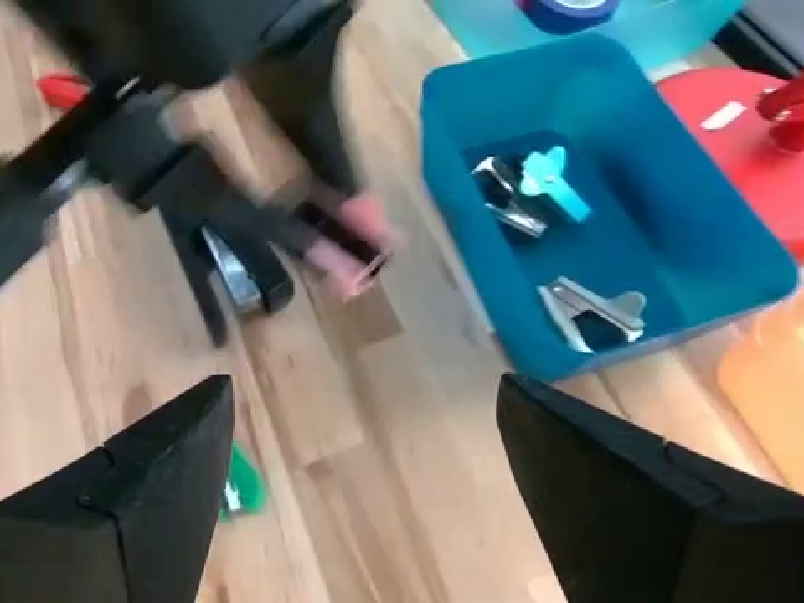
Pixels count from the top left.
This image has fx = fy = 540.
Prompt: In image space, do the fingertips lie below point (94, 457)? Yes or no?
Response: No.

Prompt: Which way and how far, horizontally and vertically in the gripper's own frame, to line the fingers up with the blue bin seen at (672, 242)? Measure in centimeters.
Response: It's 19.2 cm to the right and 2.1 cm down in the gripper's frame.

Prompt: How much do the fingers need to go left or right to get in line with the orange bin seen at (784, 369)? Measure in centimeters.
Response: Probably 21.9 cm to the right.

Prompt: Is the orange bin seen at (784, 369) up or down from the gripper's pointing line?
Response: Go down.

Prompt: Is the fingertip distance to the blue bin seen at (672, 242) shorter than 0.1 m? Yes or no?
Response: no

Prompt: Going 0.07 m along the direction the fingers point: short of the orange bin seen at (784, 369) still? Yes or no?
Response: yes

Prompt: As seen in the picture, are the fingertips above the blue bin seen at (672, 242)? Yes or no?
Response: No.

